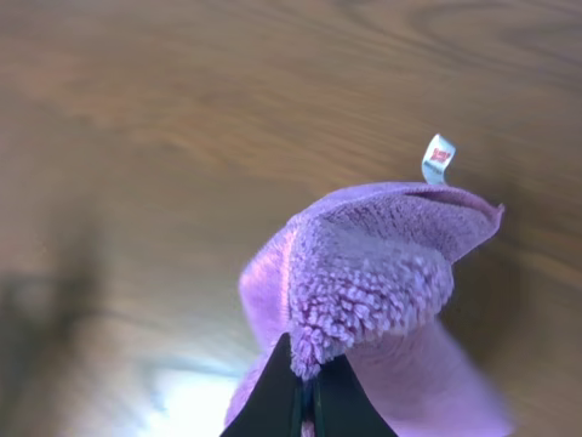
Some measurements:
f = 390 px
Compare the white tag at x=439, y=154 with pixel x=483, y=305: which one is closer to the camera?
Pixel x=483, y=305
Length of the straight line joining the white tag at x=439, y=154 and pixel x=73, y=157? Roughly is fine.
0.43m
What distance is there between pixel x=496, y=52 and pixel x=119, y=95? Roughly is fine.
0.45m
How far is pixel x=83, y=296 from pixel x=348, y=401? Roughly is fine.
0.43m
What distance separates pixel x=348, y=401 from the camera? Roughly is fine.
0.06m
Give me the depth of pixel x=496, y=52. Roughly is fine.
0.41m
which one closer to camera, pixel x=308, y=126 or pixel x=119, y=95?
Pixel x=308, y=126
